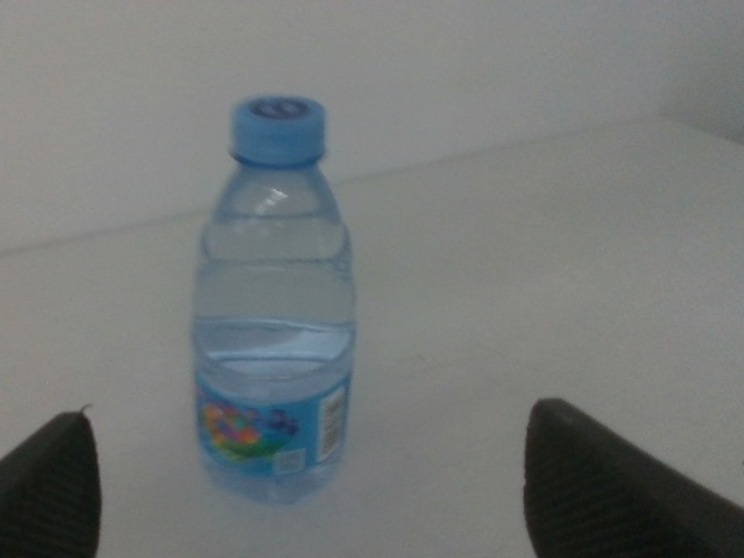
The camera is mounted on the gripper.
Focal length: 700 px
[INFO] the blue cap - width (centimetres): 2.9
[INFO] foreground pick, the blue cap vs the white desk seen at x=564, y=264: blue cap
